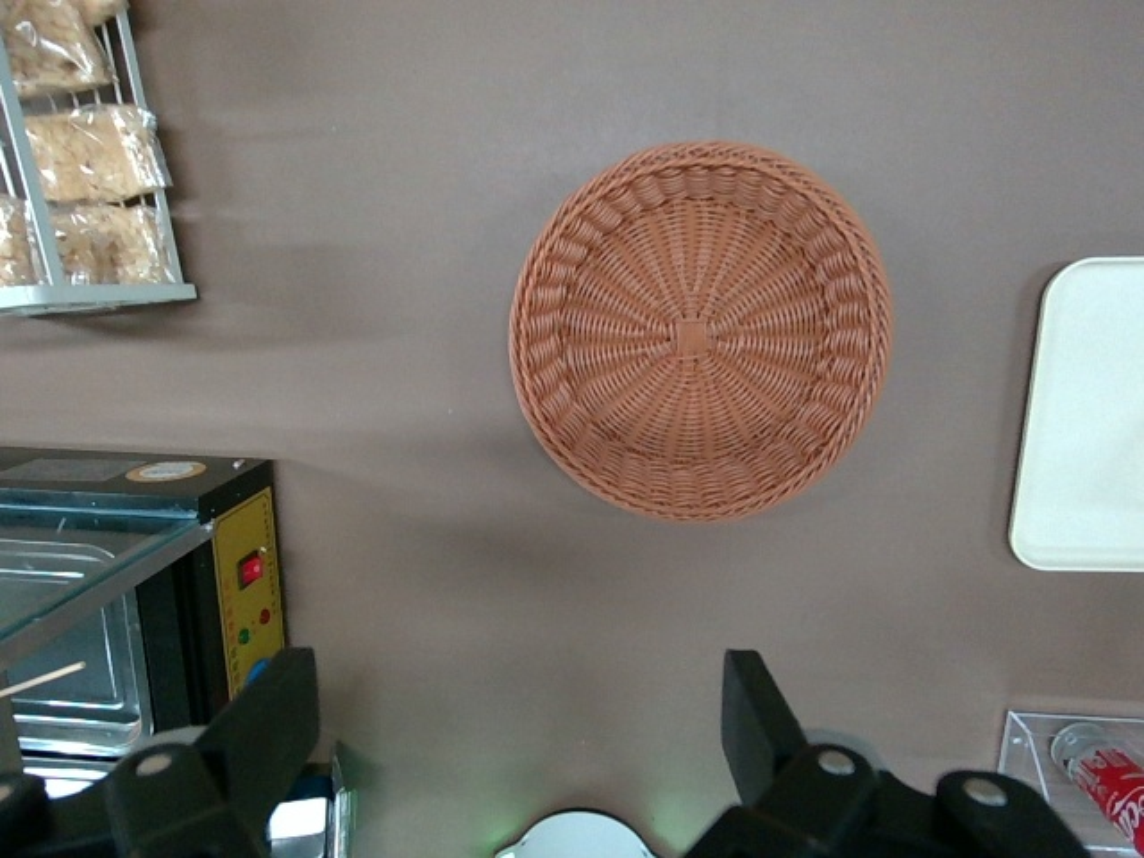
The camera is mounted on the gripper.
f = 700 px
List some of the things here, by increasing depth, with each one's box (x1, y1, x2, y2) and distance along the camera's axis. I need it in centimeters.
1. gray rack: [0, 11, 197, 316], 46.6 cm
2. black toaster oven: [0, 449, 286, 769], 53.1 cm
3. plastic-wrapped bread: [25, 104, 168, 202], 53.5 cm
4. plastic-wrapped bread: [52, 204, 175, 284], 55.1 cm
5. round wicker basket: [509, 143, 892, 520], 57.5 cm
6. white rectangular tray: [1010, 257, 1144, 572], 59.4 cm

